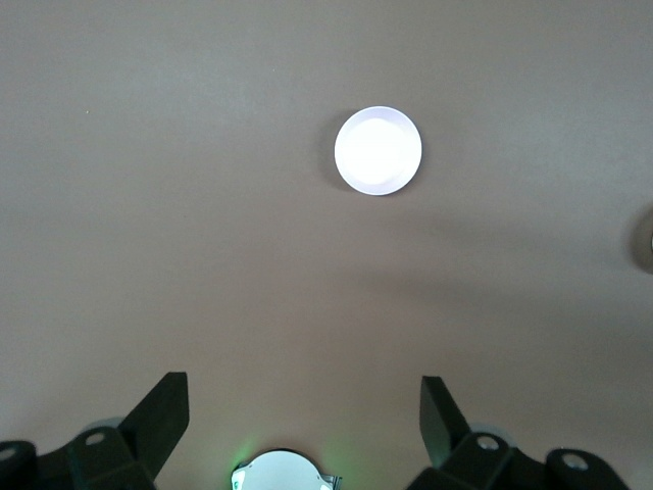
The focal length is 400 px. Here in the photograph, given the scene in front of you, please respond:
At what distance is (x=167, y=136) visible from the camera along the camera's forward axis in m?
0.593

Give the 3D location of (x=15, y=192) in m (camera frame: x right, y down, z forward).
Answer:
(-0.496, -0.090, 0.619)

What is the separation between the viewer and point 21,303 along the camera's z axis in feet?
2.170

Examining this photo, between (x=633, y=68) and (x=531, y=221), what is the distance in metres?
0.246

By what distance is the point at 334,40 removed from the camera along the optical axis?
557 millimetres

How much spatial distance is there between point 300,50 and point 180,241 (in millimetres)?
342

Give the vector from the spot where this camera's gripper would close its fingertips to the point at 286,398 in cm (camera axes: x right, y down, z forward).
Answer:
(-6.5, 19.7, 52.2)

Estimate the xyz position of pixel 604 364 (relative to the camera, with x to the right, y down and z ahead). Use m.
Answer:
(0.456, 0.192, 0.650)

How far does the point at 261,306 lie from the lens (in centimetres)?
65.0

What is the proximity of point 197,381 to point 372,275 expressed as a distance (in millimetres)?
357

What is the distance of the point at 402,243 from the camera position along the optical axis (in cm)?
61.9

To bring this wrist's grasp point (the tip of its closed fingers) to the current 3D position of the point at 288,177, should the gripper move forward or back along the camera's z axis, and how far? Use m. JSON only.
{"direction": "forward", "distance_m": 0.438}

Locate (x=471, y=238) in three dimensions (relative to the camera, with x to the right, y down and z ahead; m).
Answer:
(0.221, -0.017, 0.614)

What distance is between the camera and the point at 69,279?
0.649 meters

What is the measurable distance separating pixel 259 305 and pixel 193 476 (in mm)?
366

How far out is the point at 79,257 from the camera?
2.101 ft

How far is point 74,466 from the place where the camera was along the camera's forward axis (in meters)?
0.098

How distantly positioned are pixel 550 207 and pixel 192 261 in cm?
56.5

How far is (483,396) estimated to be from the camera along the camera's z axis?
2.203 ft

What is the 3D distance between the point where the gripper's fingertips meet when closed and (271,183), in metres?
0.476

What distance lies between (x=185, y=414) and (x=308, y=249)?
0.481m

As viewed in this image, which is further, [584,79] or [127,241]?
[127,241]

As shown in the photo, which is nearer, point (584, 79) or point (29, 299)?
point (584, 79)

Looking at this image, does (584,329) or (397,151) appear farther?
(584,329)

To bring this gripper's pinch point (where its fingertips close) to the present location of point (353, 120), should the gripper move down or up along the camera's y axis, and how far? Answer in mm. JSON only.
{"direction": "up", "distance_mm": 244}
